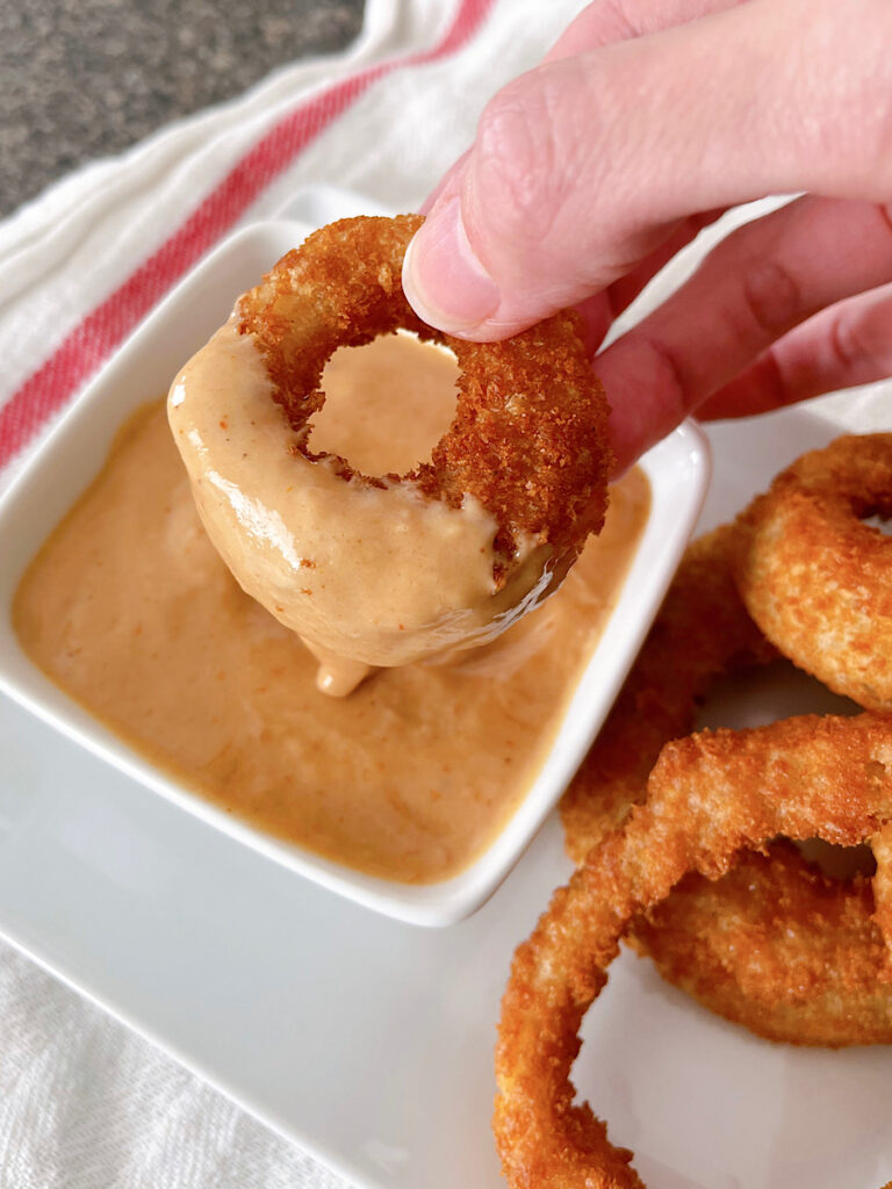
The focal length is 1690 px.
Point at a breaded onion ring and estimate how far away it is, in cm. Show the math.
Location: (390, 523)
Edges: (208, 347), (565, 573)
Apparent span = √((565 - 208)² + (573 - 347)²) = 423 px
Actual span ≈ 6.0 cm
Depth = focal length · actual span / apparent span = 1690 · 6.0 / 423 = 24.0 cm
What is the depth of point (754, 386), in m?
0.322
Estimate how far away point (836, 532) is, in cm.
27.6
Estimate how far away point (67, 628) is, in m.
0.268
